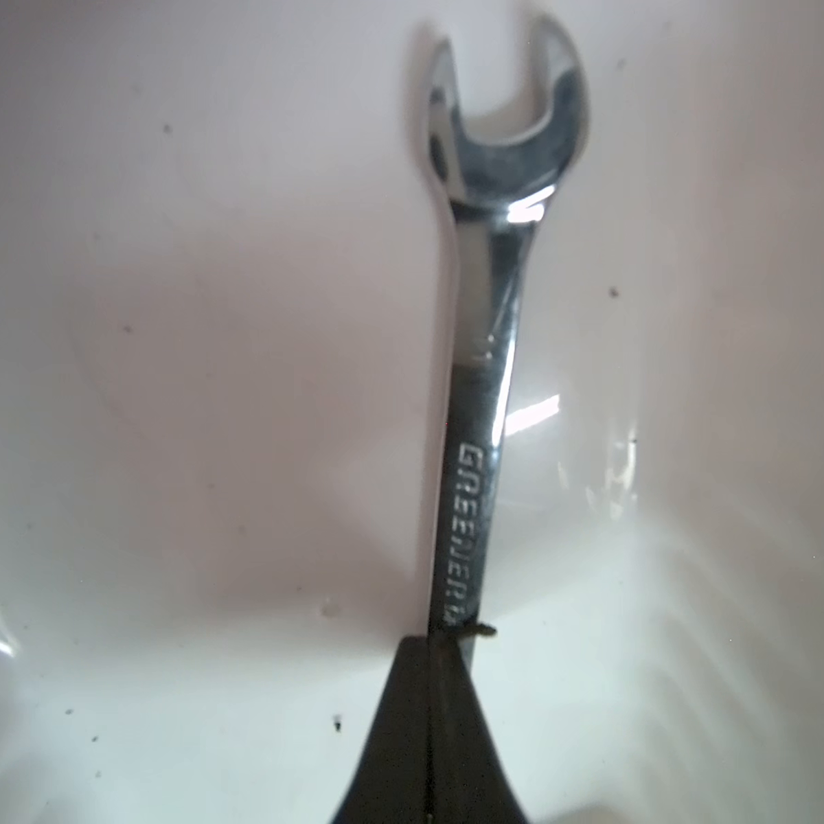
State the distance between the gripper fingertips and the big wrench seen at (496, 178). (in inches)
3.4
